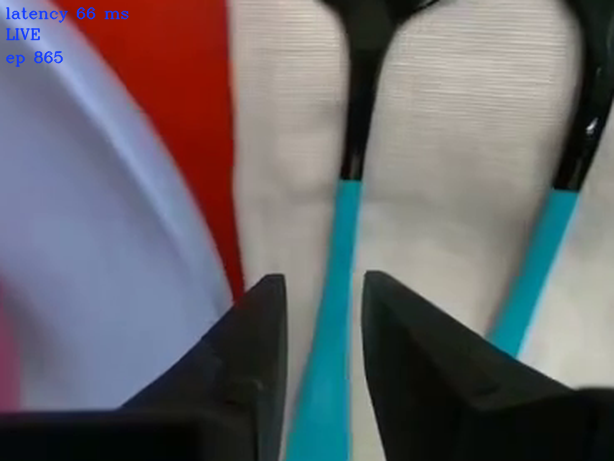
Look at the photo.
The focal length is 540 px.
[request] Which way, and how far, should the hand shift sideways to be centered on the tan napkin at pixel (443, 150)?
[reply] About 22 millimeters right, I think.
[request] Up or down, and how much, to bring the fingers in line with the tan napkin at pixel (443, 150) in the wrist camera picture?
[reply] Offset is 29 millimeters up.
